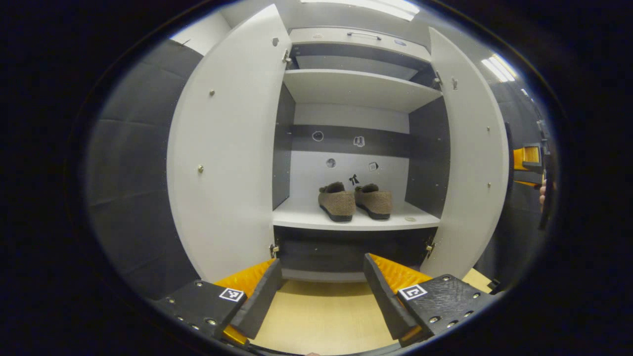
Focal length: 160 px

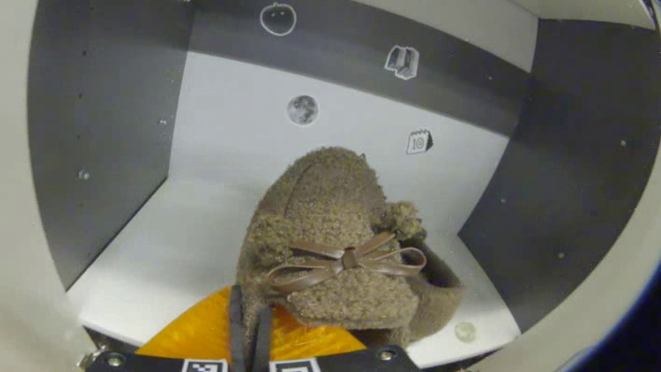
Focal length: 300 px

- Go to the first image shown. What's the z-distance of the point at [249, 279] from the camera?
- 8.6 cm.
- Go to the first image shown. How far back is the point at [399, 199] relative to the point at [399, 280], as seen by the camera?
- 28.9 cm.
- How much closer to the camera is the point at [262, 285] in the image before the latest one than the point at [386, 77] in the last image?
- 31.2 cm.
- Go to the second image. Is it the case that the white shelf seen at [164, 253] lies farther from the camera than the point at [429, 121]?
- No.
